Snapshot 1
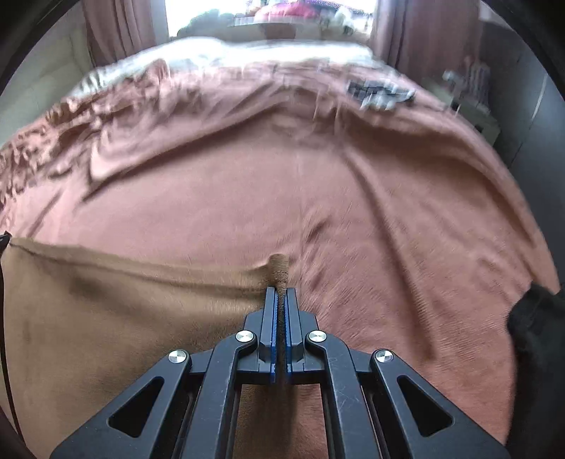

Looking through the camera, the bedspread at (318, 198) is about 6 in away.
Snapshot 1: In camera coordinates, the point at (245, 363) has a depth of 3 in.
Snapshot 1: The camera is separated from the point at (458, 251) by 5 in.
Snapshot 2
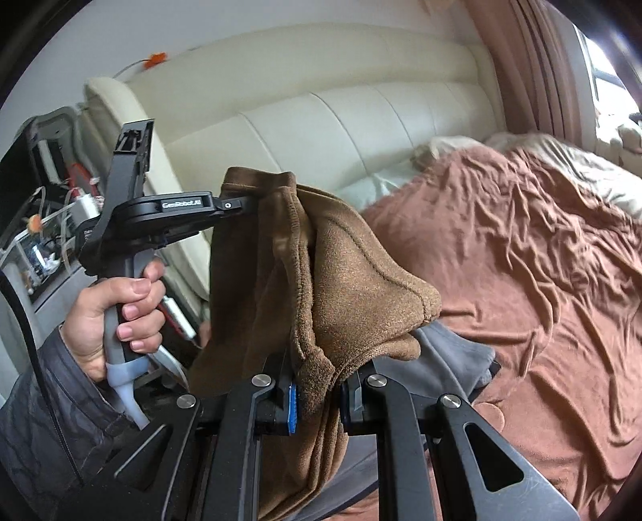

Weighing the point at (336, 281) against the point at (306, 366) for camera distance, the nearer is the point at (306, 366).
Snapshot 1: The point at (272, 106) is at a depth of 9 in.
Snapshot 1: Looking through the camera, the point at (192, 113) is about 9 in away.
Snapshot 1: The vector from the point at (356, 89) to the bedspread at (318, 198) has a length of 8 in.
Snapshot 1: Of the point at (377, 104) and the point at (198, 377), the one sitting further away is the point at (377, 104).
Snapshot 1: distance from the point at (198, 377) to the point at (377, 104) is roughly 12 in
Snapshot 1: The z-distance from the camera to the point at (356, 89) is 10 in.
